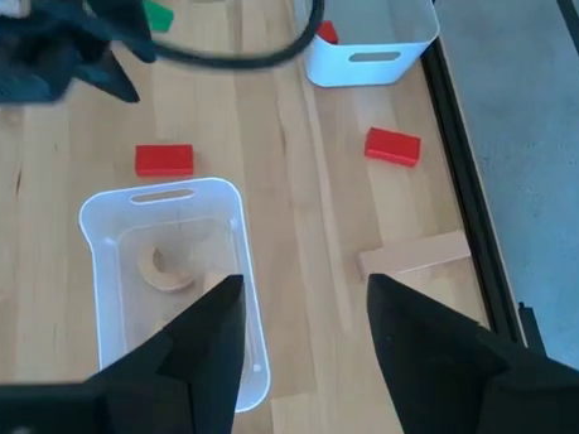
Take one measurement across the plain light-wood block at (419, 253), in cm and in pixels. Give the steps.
True size ~ 12.4 cm
Endpoints: (358, 266), (467, 243)
Size in pixels = sqrt((467 - 358)**2 + (266 - 243)**2) = 111 px
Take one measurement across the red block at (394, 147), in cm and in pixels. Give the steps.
True size ~ 6.2 cm
Endpoints: (366, 141), (419, 153)
Size in pixels = sqrt((419 - 366)**2 + (153 - 141)**2) = 54 px
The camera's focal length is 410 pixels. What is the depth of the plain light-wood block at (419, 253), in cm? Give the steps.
Depth = focal length * true size / size in pixels = 410 * 12.4 / 111 = 45.8 cm
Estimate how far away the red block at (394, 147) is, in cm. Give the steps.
Depth = focal length * true size / size in pixels = 410 * 6.2 / 54 = 47.1 cm
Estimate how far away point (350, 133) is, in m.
0.484
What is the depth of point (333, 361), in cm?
41.0
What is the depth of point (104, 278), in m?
0.389
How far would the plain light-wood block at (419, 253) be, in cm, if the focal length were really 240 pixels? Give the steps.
Depth = focal length * true size / size in pixels = 240 * 12.4 / 111 = 26.8 cm
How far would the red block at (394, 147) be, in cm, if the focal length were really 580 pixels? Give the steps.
Depth = focal length * true size / size in pixels = 580 * 6.2 / 54 = 66.6 cm
